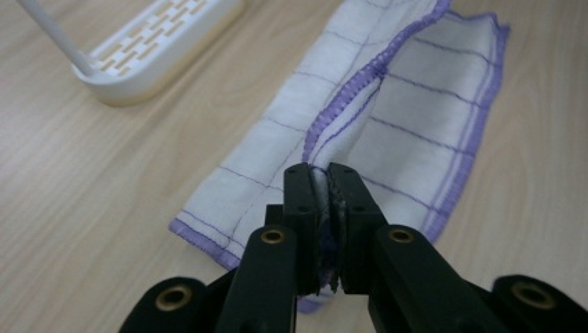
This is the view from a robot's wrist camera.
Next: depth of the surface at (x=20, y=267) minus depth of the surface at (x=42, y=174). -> -3.0 centimetres.
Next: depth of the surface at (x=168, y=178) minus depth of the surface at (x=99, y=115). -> -3.0 centimetres.
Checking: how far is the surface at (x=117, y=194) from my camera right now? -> 19.4 centimetres.
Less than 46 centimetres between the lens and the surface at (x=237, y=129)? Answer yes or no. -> Yes.
